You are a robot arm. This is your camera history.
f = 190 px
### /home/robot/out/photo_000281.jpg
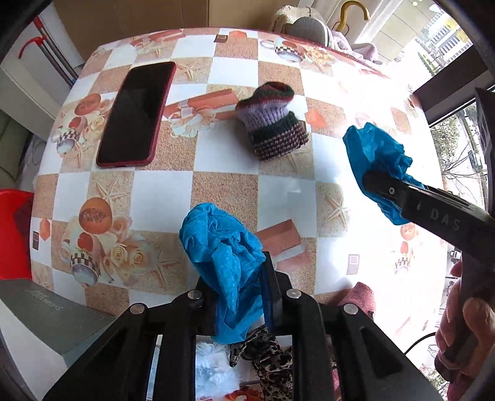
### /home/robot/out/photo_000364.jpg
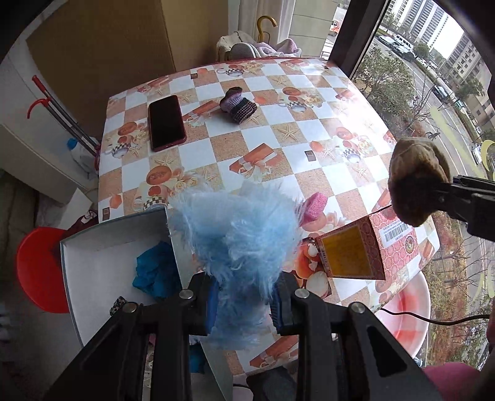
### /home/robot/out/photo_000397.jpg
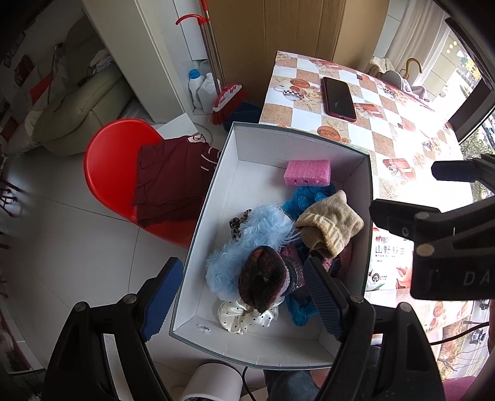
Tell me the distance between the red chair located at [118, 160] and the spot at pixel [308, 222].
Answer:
approx. 587mm
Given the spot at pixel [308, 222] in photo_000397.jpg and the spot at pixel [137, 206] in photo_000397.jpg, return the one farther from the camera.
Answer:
the spot at pixel [137, 206] in photo_000397.jpg
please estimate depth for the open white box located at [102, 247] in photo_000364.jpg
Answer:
approx. 275mm
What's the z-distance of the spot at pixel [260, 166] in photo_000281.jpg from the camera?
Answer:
approx. 215mm
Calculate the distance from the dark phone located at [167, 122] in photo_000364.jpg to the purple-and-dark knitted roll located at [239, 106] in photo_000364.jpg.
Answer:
approx. 159mm
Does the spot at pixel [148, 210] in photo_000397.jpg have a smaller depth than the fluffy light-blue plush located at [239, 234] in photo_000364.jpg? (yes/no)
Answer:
no
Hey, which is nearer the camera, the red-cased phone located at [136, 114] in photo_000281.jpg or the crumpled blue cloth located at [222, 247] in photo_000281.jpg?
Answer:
the crumpled blue cloth
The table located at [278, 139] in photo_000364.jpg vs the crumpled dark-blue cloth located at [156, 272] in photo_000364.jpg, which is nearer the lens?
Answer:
the crumpled dark-blue cloth
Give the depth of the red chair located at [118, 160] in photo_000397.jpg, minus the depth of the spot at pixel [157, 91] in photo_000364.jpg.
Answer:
97mm
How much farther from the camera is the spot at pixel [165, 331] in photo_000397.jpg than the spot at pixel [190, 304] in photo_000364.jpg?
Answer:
671mm
